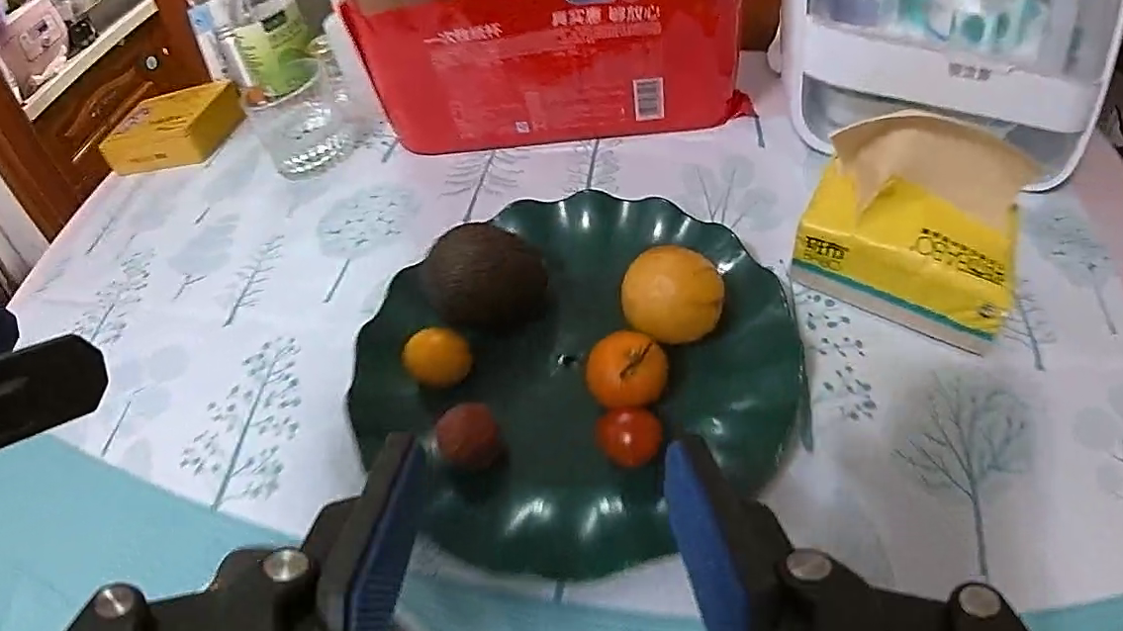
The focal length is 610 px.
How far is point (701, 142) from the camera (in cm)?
45.6
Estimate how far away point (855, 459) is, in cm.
26.9
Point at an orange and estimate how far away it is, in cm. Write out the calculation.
Position in the image: (627, 367)
Edges: (586, 369), (667, 369)
Size in the image = 667 - 586 = 81 px
True size ≈ 4.0 cm
Depth = focal length * true size / size in the image = 610 * 4.0 / 81 = 30.1 cm
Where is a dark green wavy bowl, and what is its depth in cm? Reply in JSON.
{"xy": [555, 514], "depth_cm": 27.3}
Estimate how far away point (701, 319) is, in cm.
29.9
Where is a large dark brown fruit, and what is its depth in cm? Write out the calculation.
Position in the image: (484, 277)
Edges: (420, 269), (547, 282)
Size in the image = sqrt((547 - 420)^2 + (282 - 269)^2) = 128 px
True size ≈ 7.3 cm
Depth = focal length * true size / size in the image = 610 * 7.3 / 128 = 34.8 cm
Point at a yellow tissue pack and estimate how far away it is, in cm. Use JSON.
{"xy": [907, 224], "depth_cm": 28.8}
